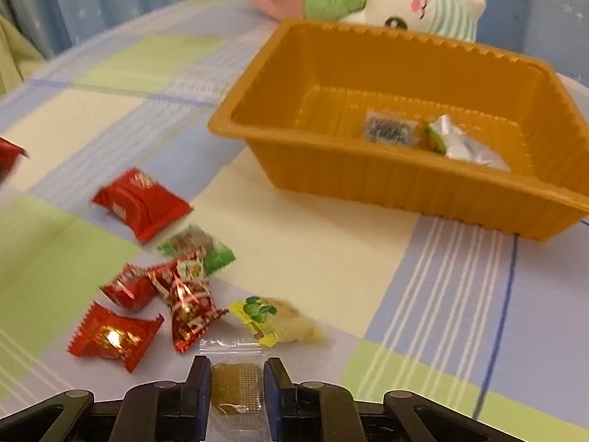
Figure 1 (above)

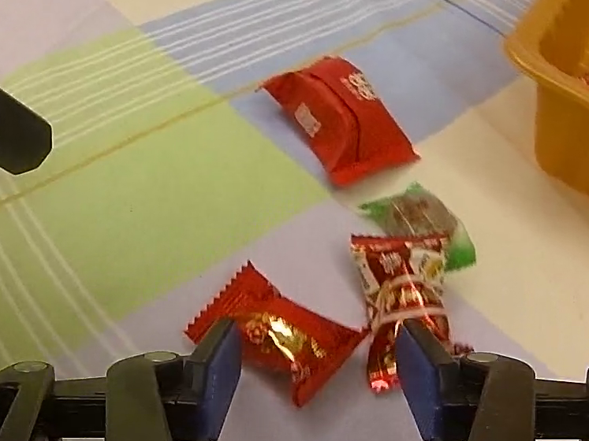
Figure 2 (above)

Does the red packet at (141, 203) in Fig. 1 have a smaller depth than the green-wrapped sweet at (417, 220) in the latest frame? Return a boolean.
false
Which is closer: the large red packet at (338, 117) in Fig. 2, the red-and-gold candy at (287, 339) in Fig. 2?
red-and-gold candy
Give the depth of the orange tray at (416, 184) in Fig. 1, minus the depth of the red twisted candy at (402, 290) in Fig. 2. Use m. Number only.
0.041
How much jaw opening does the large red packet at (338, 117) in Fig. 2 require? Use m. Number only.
0.035
